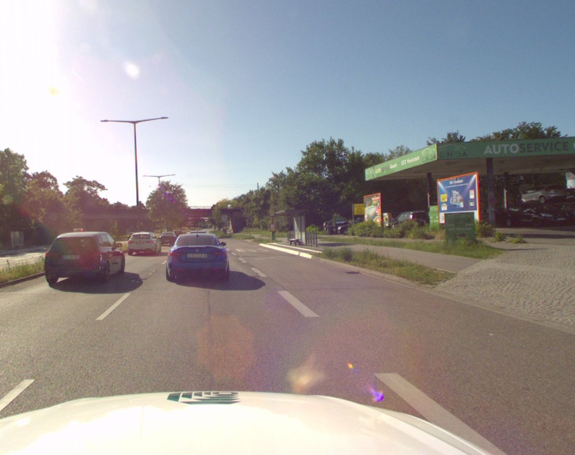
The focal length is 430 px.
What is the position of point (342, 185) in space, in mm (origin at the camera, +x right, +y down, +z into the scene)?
(7112, -5943, 65017)

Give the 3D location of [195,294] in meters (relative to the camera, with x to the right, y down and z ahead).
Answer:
(-2.22, 1.57, 10.01)

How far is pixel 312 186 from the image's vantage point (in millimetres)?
61899

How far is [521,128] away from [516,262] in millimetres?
54799

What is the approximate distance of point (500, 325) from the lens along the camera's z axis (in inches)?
294

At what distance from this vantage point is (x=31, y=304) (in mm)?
8328

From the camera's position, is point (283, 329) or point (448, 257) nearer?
point (283, 329)

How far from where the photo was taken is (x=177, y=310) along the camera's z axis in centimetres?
806

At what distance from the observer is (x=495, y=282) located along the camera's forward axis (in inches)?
465

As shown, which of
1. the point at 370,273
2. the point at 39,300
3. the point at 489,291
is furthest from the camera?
the point at 370,273

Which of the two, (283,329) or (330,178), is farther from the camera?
(330,178)

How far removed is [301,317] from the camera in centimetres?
776

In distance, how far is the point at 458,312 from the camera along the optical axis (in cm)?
851

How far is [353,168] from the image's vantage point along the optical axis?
62.5 m

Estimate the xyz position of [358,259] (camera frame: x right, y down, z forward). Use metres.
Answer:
(2.61, 1.25, 18.18)

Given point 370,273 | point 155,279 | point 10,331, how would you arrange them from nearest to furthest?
point 10,331 < point 155,279 < point 370,273

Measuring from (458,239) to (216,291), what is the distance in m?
13.3

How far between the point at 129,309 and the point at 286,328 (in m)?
3.24

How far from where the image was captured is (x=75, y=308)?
7.94m

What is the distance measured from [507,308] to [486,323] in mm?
1601

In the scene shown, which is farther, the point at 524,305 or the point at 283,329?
the point at 524,305

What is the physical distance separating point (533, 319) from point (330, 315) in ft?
10.3

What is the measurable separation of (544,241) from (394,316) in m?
17.2
